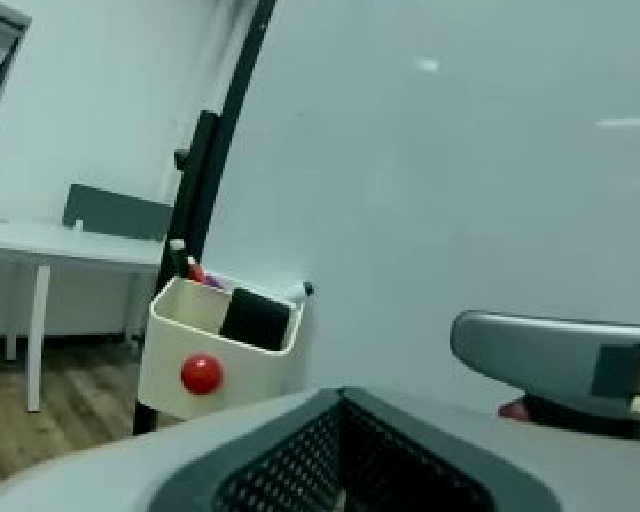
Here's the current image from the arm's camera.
Camera-to-surface at <450, 260> range (centimetres)? Tell me briefly. Roughly 35.4 cm from the viewpoint.
Is the surface at <209, 377> more than 40 cm from where the picture was taken? no
What depth would a depth sensor at the camera report for the surface at <21, 313> (centimetres)? Tell me briefly. The camera is 157.2 cm from the surface at <21, 313>.
Which object has the greater depth, the surface at <565, 88> or the surface at <63, 42>? Tell me briefly. The surface at <63, 42> is deeper.
So how far away from us is the surface at <122, 407> in this picture (centimetres)? Tell me briefly. The depth is 156.0 cm.
Where along the depth axis is the surface at <216, 464>, counting from the camera (centimetres)? Tell me briefly. Estimated at 7.2 cm.
distance from the surface at <450, 260> to the surface at <63, 42> (centimetres)? Tell me briefly. That's roughly 214.2 cm.
Estimate, in the real 3D scene, the distance from the surface at <21, 313> to the surface at <216, 464>. In centimetres, please. Tell me briefly. Close to 222.2 cm.
